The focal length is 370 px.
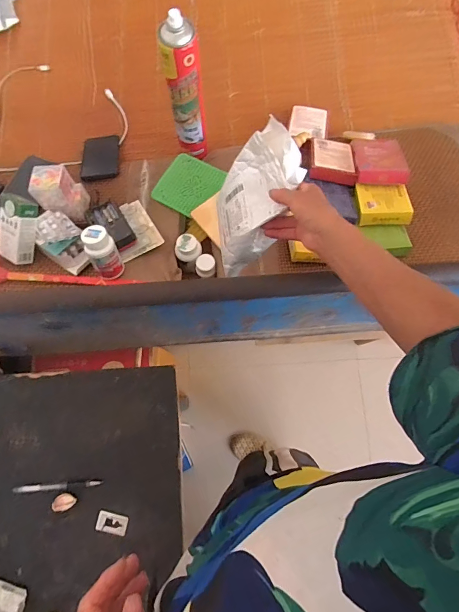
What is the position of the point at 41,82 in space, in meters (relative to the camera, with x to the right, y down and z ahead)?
(-0.469, -0.556, 0.922)

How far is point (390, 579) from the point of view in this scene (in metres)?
0.185

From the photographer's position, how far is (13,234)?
660mm

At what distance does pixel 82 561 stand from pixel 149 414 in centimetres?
23.0

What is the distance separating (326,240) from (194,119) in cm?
46.7

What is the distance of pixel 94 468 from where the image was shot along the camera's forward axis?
591 millimetres

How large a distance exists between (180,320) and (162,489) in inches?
10.72

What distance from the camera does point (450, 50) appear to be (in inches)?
36.73

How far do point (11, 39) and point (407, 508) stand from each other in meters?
1.266

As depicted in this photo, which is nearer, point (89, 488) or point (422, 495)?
point (422, 495)

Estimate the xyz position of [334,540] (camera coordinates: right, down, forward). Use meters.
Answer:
(0.064, 0.142, 0.225)

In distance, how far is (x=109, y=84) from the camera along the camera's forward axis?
3.057ft

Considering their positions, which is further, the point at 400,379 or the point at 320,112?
the point at 320,112

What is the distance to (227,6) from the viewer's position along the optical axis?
967 mm

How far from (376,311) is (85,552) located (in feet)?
1.787

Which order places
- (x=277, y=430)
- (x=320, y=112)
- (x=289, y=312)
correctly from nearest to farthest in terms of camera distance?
(x=289, y=312), (x=320, y=112), (x=277, y=430)

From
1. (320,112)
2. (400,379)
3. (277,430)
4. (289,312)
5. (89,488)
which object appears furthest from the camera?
(277,430)

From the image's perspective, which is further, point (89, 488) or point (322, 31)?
point (322, 31)

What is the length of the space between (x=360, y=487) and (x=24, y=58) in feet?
3.876

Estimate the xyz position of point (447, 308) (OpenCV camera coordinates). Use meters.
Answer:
(0.217, 0.003, 0.369)

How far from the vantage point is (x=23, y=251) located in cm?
67.4

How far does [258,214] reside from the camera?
533 millimetres

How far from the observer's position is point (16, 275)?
26.75 inches
